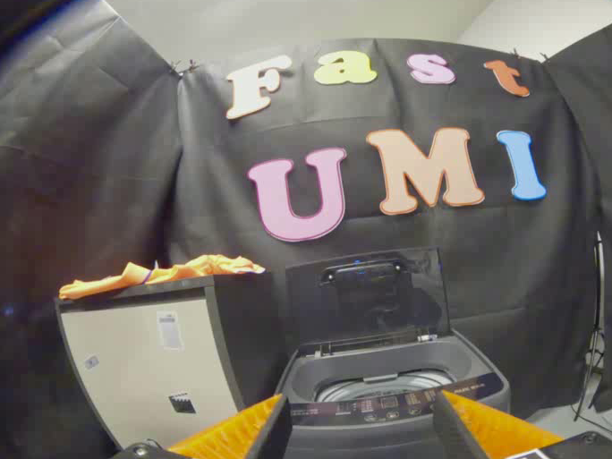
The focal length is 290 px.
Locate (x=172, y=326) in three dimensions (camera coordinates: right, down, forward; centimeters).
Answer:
(-19.3, 14.1, 35.9)

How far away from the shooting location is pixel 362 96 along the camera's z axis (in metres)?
0.900

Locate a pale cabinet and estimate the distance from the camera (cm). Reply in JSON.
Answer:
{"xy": [150, 370], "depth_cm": 36.5}

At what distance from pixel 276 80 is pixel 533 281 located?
3.960ft

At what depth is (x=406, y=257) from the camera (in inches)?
23.90

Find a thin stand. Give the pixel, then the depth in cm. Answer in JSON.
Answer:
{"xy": [594, 329], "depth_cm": 65.0}

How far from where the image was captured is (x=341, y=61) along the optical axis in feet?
3.070

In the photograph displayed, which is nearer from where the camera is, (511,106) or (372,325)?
(372,325)

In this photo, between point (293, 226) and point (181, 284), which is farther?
point (293, 226)

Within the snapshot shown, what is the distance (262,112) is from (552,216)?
1073 millimetres

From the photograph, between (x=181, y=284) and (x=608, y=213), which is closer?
(x=181, y=284)

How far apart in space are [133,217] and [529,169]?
1.272 m

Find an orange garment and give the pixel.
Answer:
(164, 274)

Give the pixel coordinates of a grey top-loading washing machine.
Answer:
(375,445)

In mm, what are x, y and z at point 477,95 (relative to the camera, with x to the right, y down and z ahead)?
(575, -607, 839)

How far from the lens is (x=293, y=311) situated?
638 mm

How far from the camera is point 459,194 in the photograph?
797mm

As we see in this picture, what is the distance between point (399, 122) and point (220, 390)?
937 millimetres

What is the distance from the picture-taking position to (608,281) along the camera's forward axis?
62.2cm

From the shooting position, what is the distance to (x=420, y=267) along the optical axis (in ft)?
1.964

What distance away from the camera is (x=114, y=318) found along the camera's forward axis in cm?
38.3
